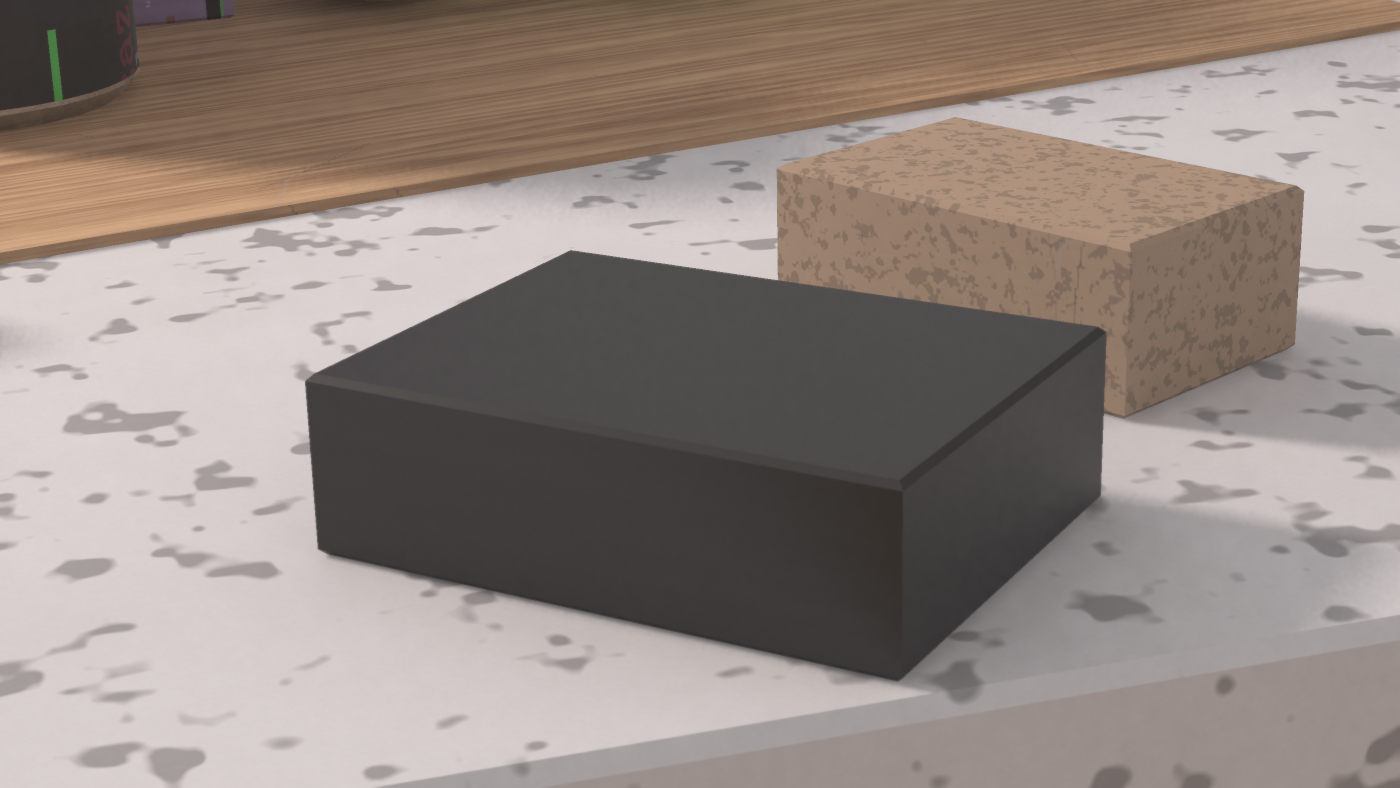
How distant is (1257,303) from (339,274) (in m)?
0.145

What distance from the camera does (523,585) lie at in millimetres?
285

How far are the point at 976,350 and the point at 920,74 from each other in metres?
0.238

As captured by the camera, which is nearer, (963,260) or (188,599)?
(188,599)

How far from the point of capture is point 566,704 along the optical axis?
26.1 cm

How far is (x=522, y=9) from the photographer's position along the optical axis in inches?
23.56

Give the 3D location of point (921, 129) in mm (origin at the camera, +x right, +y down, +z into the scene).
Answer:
(34, -40, 388)

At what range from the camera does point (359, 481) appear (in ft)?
0.959

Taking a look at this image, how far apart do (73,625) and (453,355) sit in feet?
0.173

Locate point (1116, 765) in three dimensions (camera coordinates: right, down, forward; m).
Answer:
(0.044, 0.039, 0.270)

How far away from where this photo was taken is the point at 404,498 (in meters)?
0.290

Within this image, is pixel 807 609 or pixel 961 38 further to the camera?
pixel 961 38

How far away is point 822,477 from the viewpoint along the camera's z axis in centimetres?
26.1

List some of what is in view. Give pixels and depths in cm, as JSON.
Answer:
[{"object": "box", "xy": [1057, 244], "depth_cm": 33.6}]

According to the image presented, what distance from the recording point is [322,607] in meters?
0.285

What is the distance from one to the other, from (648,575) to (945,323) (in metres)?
0.053

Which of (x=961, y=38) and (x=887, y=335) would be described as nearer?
(x=887, y=335)

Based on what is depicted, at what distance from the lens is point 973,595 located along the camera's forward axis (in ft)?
0.911
